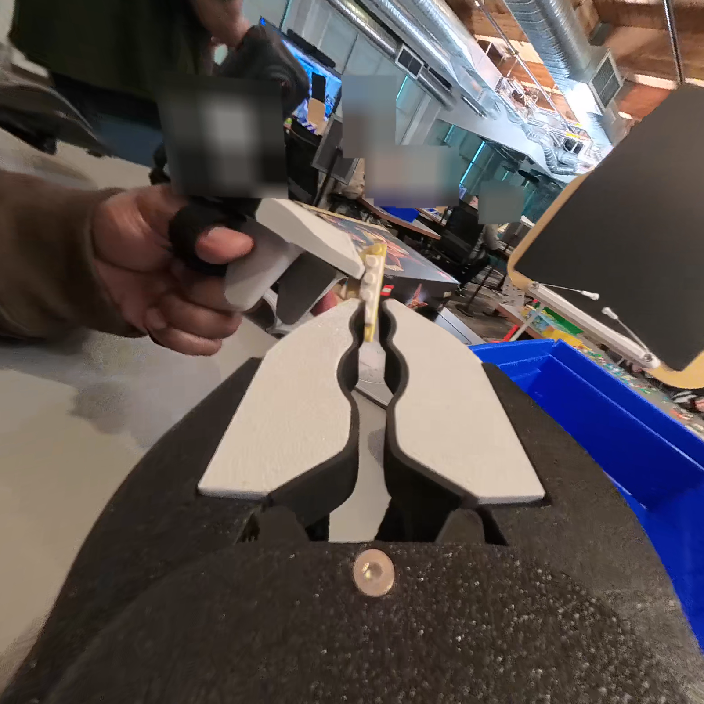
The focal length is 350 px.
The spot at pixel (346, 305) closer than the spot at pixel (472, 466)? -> No
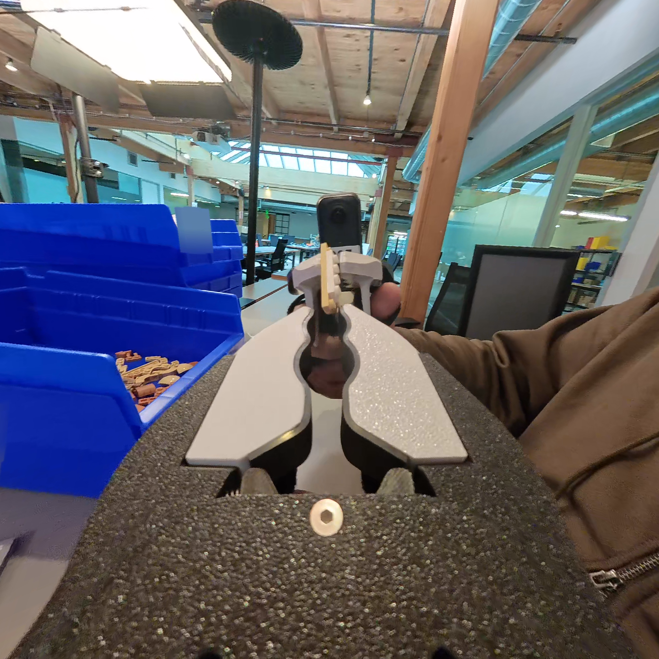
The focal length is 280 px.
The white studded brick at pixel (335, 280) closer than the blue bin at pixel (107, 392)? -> Yes
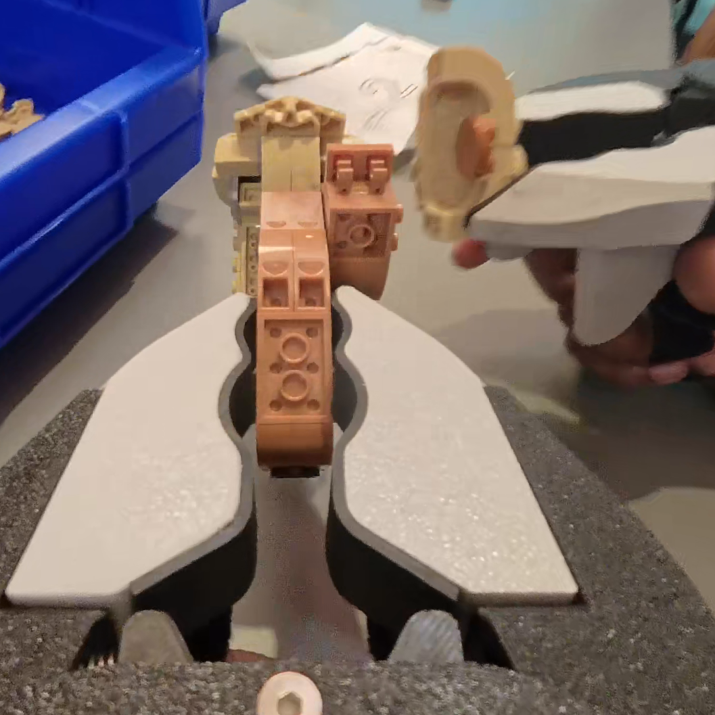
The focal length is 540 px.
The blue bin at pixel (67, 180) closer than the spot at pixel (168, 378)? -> No
